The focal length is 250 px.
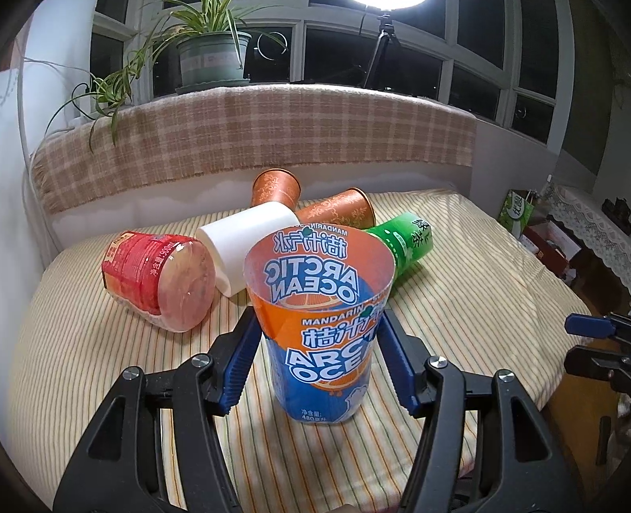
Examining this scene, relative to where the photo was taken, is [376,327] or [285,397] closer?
[376,327]

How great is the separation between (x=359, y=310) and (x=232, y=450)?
0.474 ft

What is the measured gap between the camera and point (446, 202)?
1.369ft

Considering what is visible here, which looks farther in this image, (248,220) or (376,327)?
(248,220)

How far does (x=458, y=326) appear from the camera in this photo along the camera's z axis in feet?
0.711

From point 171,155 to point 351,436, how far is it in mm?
404

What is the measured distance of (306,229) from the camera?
0.420 ft

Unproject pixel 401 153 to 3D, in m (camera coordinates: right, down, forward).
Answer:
(0.164, -0.196, 0.427)

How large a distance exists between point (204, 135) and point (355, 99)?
0.242 m

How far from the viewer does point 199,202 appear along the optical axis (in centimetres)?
37.1

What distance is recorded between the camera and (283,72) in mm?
869

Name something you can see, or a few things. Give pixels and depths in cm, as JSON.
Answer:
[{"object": "striped bedcover", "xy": [477, 302], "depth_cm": 24.2}, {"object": "checked blanket", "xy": [255, 133], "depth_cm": 33.1}, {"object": "potted plant", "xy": [211, 57], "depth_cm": 29.6}]

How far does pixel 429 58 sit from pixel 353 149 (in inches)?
48.29

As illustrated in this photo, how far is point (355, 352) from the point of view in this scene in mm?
96

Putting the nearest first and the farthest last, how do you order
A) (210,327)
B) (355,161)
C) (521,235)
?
1. (210,327)
2. (355,161)
3. (521,235)

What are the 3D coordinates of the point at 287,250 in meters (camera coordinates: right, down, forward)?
(-0.015, -0.003, 0.128)

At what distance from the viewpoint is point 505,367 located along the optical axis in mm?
173

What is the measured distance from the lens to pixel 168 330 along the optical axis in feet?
0.565
